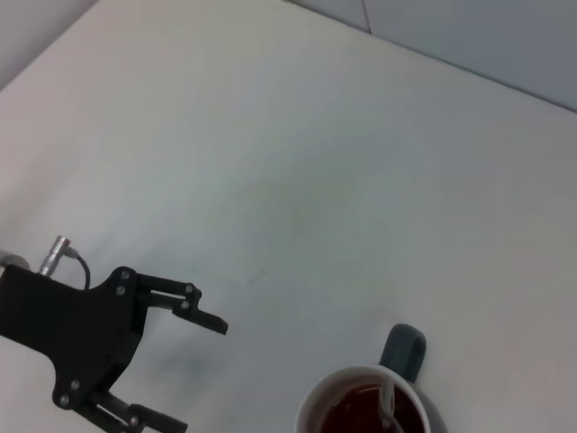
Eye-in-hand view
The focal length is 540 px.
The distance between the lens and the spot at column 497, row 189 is 44 cm.
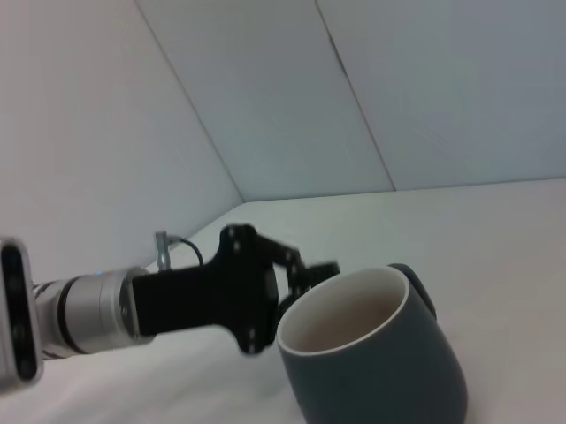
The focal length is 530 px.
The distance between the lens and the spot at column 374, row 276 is 32 cm.
